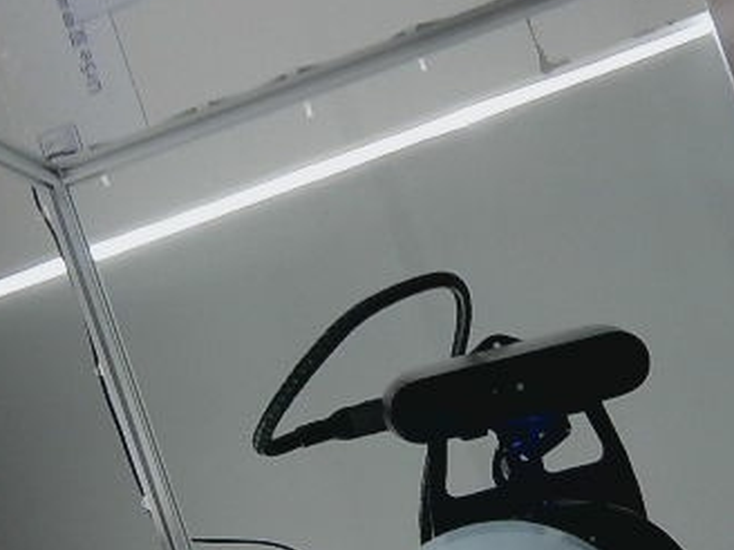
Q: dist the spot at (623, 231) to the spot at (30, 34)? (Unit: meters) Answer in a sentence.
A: The estimated distance from the spot at (30, 34) to the spot at (623, 231) is 1.57 metres.
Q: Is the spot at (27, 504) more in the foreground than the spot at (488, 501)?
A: No.
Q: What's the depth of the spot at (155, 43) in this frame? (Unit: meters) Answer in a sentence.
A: Seen from the camera, the spot at (155, 43) lies at a depth of 2.70 metres.
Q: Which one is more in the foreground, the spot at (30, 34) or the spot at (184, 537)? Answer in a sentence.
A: Looking at the spot at (30, 34) and the spot at (184, 537), what sits nearer the lens is the spot at (184, 537).
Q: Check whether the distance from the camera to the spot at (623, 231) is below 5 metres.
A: Yes.
